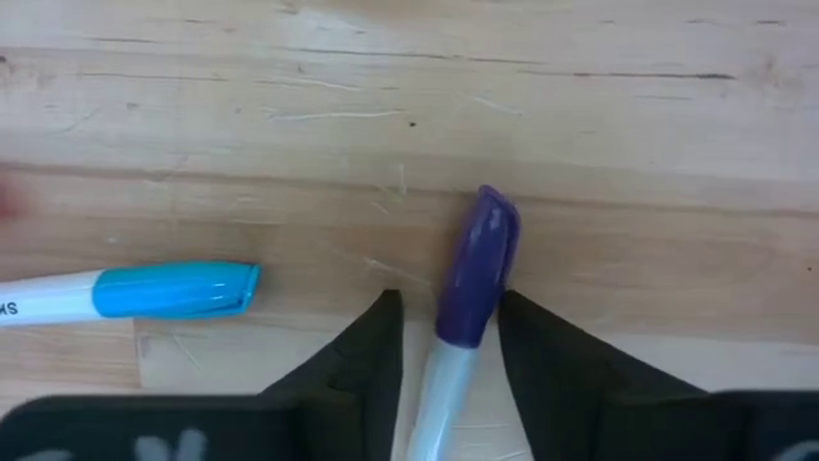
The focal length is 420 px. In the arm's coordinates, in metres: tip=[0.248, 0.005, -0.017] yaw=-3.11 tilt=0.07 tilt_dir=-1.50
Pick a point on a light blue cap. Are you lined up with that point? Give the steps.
Light blue cap: pixel (173, 290)
Where the gripper would land: (450, 304)
Error right in the picture ≈ -0.067 m
Error up in the picture ≈ 0.008 m
Picture right, in the arm's axes = (cos(yaw), sin(yaw)) = (cos(-3.11), sin(-3.11)) = (-1.000, -0.032)
Picture up, in the arm's axes = (-sin(yaw), cos(yaw)) = (0.032, -1.000)
Move = error right × picture right + error up × picture up = -0.067 × (-1.000, -0.032) + 0.008 × (0.032, -1.000) = (0.067, -0.006) m
New position = tip + move = (0.248, 0.005) + (0.067, -0.006) = (0.315, -0.001) m
Distance to move = √(0.067² + (-0.006)²) = 0.067 m
Lined up (within 0.02 m)? 0.067 ≥ 0.02, so no
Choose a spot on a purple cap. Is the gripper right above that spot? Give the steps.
Purple cap: pixel (480, 263)
Where the gripper would land: (450, 304)
Error right in the picture ≈ 0.005 m
Error up in the picture ≈ 0.014 m
Picture right, in the arm's axes = (cos(yaw), sin(yaw)) = (cos(-3.11), sin(-3.11)) = (-1.000, -0.032)
Picture up, in the arm's axes = (-sin(yaw), cos(yaw)) = (0.032, -1.000)
Move = error right × picture right + error up × picture up = 0.005 × (-1.000, -0.032) + 0.014 × (0.032, -1.000) = (-0.005, -0.014) m
New position = tip + move = (0.248, 0.005) + (-0.005, -0.014) = (0.243, -0.009) m
Distance to move = √((-0.005)² + (-0.014)²) = 0.015 m
Lined up (within 0.02 m)? 0.015 < 0.02, so yes
